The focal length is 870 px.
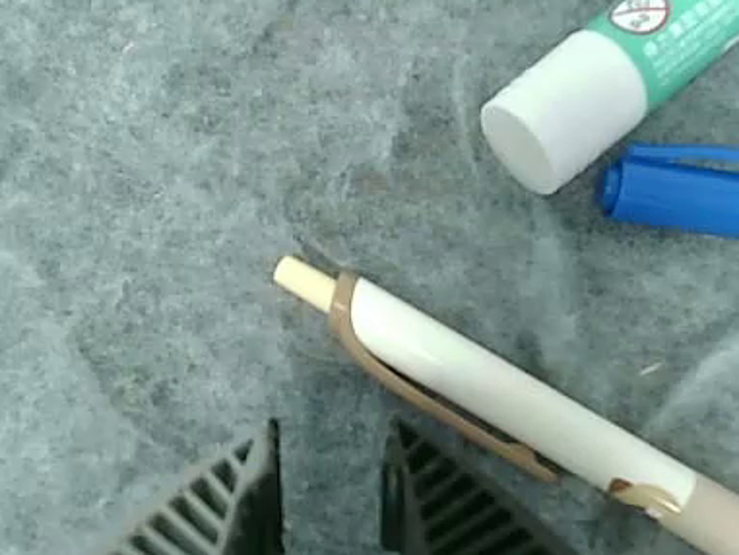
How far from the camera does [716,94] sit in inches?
7.03

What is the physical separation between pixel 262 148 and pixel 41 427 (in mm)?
68

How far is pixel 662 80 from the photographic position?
16.3cm

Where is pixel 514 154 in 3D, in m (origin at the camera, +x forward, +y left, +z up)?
(0.165, -0.027, 0.023)

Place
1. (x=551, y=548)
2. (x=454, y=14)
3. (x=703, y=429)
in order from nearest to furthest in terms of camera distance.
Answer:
(x=551, y=548) → (x=703, y=429) → (x=454, y=14)

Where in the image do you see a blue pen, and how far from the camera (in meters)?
(722,196), 0.161 meters

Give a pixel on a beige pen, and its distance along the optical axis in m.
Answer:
(606, 486), 0.148 m

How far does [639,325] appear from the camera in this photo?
6.44 inches

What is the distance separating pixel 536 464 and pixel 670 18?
0.273ft

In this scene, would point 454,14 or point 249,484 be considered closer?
point 249,484

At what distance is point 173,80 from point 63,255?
0.134 feet

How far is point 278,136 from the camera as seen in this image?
0.574 feet

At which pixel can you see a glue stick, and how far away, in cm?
(674, 30), 16.2 cm

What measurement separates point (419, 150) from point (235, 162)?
0.04 metres

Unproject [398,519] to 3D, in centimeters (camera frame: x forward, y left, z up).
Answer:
(12.5, -0.4, -3.5)

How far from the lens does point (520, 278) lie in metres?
0.17

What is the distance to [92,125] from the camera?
0.18m

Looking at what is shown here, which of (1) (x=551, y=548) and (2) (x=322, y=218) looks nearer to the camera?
(1) (x=551, y=548)

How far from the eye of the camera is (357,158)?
17.3 centimetres

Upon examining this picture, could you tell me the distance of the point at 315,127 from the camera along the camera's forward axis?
17.5cm
